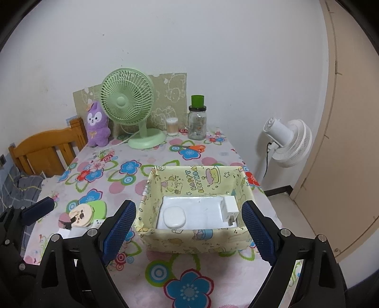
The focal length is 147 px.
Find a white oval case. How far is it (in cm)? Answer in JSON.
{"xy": [174, 217], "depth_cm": 28.8}
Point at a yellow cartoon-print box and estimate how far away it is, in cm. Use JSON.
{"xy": [196, 178], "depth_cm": 31.6}
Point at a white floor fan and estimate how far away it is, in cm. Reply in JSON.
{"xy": [289, 142], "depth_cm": 62.3}
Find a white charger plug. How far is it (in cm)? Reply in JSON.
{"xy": [229, 208], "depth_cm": 27.7}
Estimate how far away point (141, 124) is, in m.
0.572
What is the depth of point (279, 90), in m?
0.660
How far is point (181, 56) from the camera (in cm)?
52.9
